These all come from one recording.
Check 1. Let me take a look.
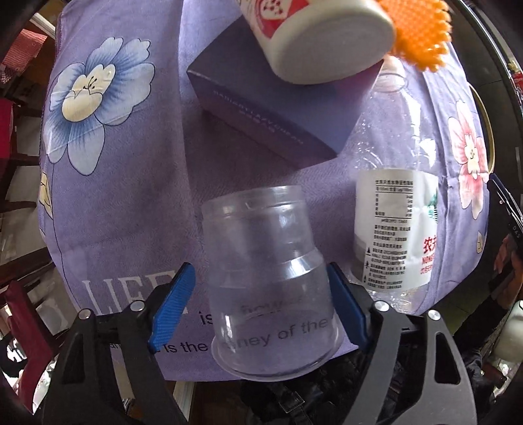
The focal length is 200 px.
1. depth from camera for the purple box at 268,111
7.3 cm
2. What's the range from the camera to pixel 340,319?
8.4 cm
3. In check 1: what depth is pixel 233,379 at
15.1 cm
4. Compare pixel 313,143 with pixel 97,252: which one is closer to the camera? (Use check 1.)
Pixel 313,143
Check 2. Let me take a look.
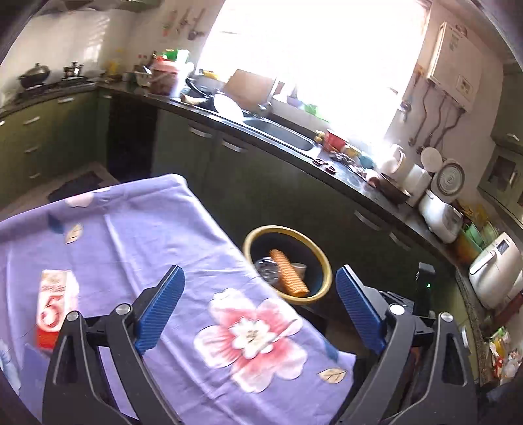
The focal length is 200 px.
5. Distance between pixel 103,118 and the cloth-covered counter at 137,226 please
147.3 cm
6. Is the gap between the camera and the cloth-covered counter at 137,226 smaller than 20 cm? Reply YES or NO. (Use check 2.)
NO
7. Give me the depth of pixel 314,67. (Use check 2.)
102.4 cm
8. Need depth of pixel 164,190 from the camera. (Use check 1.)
12.2 cm
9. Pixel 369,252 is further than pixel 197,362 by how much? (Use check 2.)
56.6 cm
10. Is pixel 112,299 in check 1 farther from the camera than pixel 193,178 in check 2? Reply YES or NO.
NO
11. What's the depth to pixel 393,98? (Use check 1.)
12.9 cm
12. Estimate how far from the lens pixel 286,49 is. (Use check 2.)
102.6 cm
